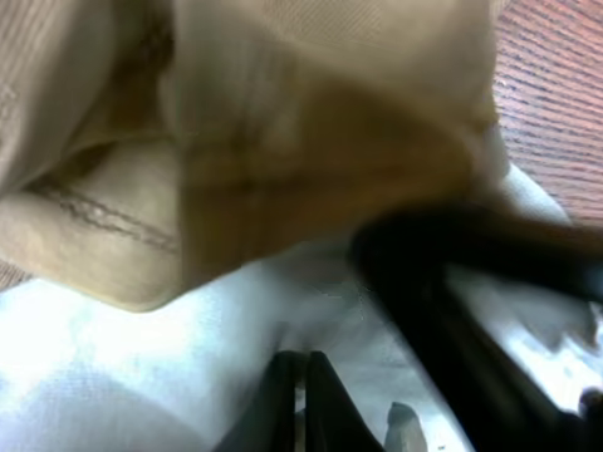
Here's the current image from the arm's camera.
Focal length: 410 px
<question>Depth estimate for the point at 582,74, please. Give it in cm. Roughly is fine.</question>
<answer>Somewhere near 11 cm.</answer>
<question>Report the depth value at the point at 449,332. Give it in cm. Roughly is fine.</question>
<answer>Maybe 7 cm.</answer>
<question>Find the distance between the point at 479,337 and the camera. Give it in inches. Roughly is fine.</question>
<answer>About 3 in from the camera.</answer>
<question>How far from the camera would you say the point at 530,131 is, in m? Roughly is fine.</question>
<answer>0.11 m.</answer>
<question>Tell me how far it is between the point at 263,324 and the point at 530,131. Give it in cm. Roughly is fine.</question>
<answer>About 8 cm.</answer>
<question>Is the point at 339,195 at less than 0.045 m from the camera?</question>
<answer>No</answer>
